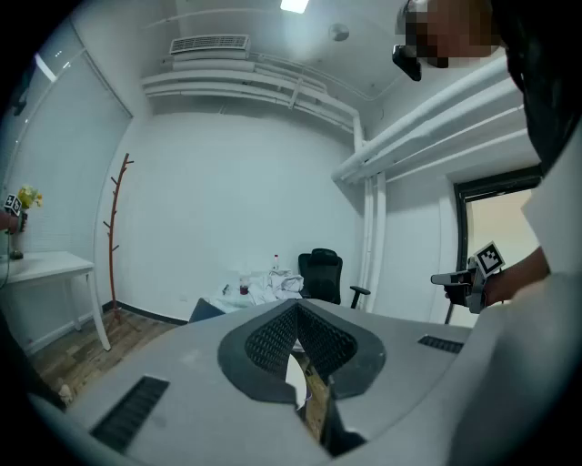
**Question:** In three-dimensional space, how far apart are the spot at pixel x=328, y=237 and the spot at pixel x=306, y=229?
1: 0.2 m
2: 0.3 m
3: 0.1 m
**Answer:** 2: 0.3 m

**Question:** Seen from the camera, which is farther off, the spot at pixel x=369, y=202 or the spot at pixel x=217, y=310?
1: the spot at pixel x=217, y=310
2: the spot at pixel x=369, y=202
**Answer:** 2: the spot at pixel x=369, y=202

**Question:** Depth estimate for the spot at pixel x=211, y=138, please.
1: 0.5 m
2: 2.1 m
3: 0.8 m
4: 1.3 m
**Answer:** 4: 1.3 m

**Question:** Can you measure the spot at pixel x=232, y=227 to the spot at pixel x=217, y=310?
1: 0.9 m
2: 1.8 m
3: 3.5 m
4: 7.0 m
**Answer:** 1: 0.9 m

